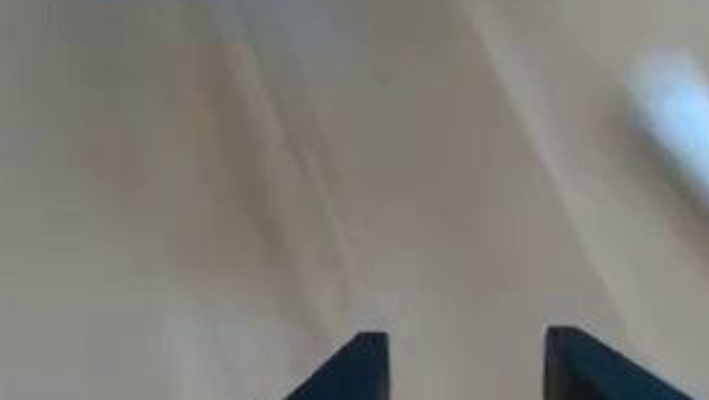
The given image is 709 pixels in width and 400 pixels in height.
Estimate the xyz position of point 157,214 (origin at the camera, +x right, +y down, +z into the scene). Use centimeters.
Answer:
(-4.6, 0.3, 20.1)

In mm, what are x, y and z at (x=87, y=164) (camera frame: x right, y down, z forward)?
(-66, -9, 212)

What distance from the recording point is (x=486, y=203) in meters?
0.193

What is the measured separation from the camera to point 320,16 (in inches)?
9.16

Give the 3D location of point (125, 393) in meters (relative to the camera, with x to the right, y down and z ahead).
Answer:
(-0.047, 0.040, 0.176)

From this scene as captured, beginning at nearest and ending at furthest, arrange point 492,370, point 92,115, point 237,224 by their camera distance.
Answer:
1. point 492,370
2. point 237,224
3. point 92,115

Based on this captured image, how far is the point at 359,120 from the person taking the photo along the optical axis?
21.1cm

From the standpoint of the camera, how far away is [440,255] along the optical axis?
18.7 centimetres

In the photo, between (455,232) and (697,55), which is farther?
(697,55)

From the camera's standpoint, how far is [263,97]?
21.9cm

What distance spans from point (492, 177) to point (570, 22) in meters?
0.055

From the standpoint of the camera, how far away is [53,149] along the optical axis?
0.215 meters

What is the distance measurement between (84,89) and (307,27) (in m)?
0.061

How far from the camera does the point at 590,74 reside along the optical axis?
212 millimetres

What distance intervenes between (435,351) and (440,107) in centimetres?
6.6

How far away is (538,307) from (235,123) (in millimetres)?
89

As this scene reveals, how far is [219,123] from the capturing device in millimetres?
215

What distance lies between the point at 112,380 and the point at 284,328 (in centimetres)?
3.7

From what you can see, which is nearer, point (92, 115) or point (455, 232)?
point (455, 232)

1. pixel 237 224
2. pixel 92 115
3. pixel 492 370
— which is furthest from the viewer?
pixel 92 115

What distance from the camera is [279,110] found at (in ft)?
0.706

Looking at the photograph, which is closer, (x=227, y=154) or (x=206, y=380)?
(x=206, y=380)

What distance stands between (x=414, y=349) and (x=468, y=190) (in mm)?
42
